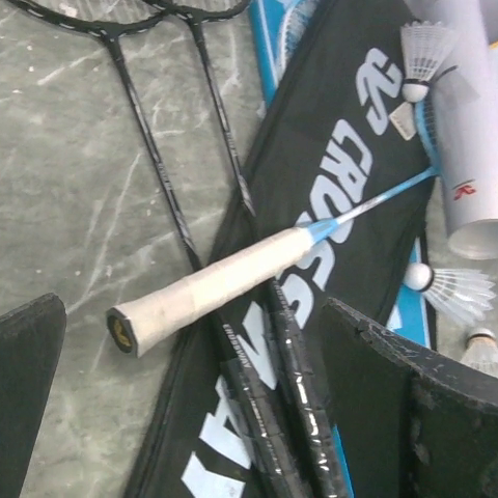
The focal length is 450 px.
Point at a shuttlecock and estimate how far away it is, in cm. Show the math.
Position in the image: (454, 287)
Edges: (416, 291), (490, 299)
Size in the image = sqrt((490 - 416)^2 + (299 - 291)^2) = 74 px
Real size ≈ 6.8 cm
Distance from the camera = focal length * real size / size in the image = 450 * 6.8 / 74 = 41.4 cm
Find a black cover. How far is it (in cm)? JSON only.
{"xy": [316, 175], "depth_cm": 38.3}
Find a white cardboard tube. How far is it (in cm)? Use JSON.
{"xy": [485, 208], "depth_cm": 38.8}
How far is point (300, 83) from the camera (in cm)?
40.1
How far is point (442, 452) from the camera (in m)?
0.07
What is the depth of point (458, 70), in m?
0.48
